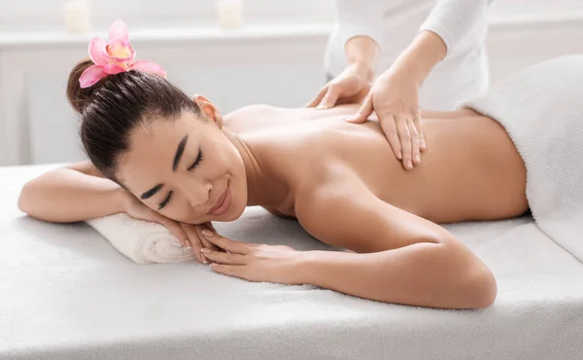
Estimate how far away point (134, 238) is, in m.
1.809
